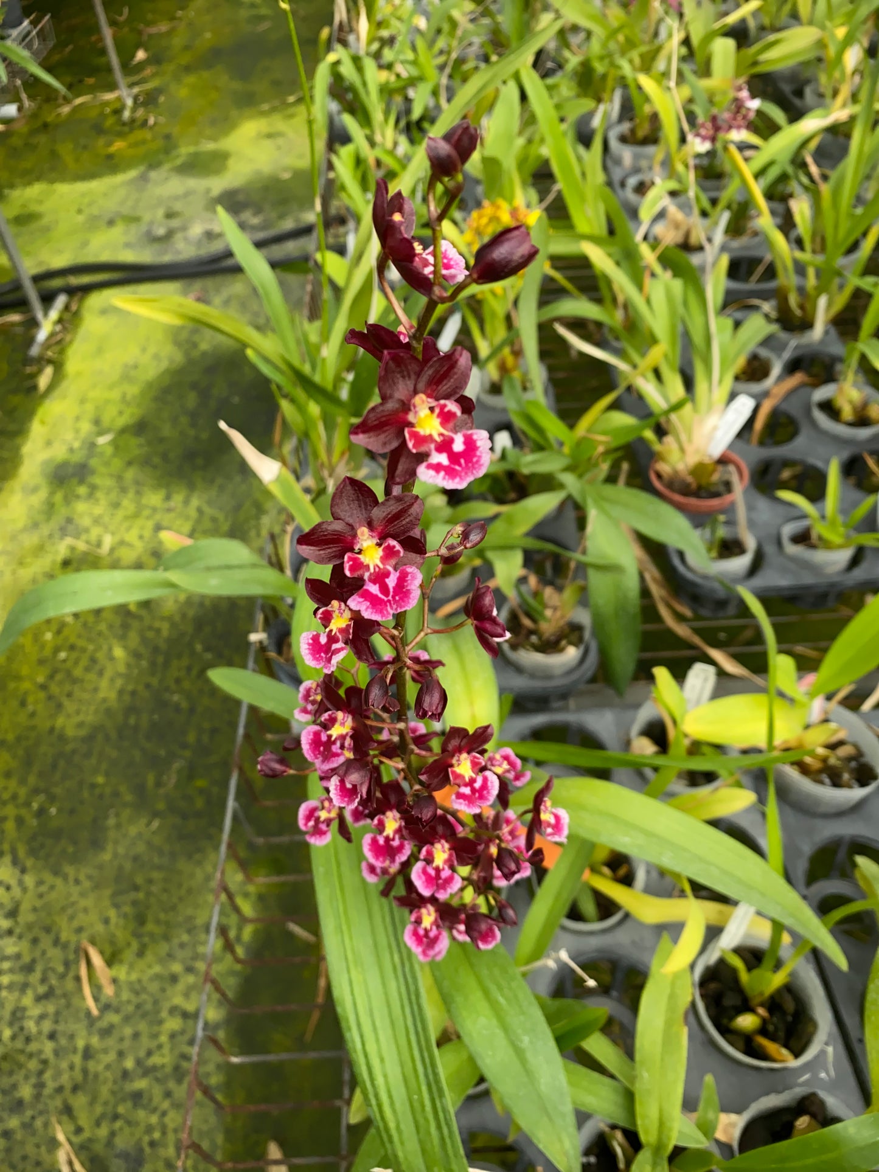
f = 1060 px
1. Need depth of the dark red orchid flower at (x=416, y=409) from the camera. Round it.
around 15 inches
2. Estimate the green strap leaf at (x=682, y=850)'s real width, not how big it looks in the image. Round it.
around 1 inch
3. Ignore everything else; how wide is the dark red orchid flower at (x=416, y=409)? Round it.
around 2 inches
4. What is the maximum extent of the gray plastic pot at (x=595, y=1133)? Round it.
around 3 inches
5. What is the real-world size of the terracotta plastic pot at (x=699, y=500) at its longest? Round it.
around 3 inches
